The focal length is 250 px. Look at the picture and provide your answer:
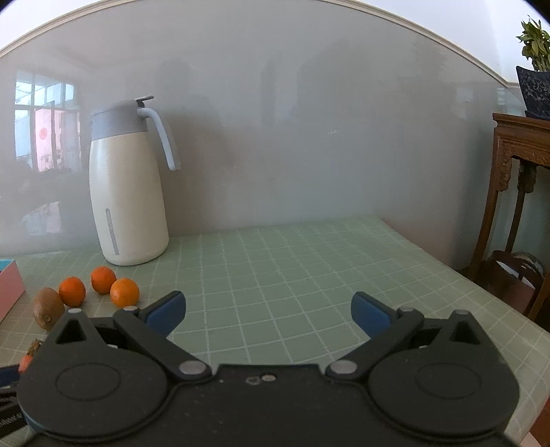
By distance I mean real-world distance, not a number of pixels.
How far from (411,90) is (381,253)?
45.3 centimetres

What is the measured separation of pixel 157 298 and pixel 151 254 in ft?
0.37

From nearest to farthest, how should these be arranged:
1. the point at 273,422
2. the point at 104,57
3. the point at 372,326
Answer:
the point at 273,422, the point at 372,326, the point at 104,57

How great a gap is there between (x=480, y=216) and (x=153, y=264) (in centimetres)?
106.7

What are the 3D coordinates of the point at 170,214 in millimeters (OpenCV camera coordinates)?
(-202, -42, 498)

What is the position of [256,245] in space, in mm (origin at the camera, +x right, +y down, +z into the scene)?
(-22, 20, 452)

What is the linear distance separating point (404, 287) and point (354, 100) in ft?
1.36

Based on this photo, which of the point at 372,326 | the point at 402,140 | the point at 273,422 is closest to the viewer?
the point at 273,422

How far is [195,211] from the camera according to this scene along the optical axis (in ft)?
1.67

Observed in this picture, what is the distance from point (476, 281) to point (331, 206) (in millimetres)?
586

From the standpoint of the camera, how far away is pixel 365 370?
0.179 ft

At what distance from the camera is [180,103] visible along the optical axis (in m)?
0.43

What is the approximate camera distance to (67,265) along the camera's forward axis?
380 millimetres

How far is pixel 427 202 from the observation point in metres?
0.64

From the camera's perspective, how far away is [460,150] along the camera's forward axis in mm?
614

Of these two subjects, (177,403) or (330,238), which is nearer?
(177,403)

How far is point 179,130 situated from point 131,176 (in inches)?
6.11

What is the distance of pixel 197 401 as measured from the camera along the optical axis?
0.04 metres

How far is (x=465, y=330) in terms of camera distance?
0.07 m

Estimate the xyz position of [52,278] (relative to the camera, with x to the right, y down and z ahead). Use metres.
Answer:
(-0.388, 0.079, 0.331)

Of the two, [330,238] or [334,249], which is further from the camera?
[330,238]

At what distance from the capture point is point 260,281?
35.0 centimetres
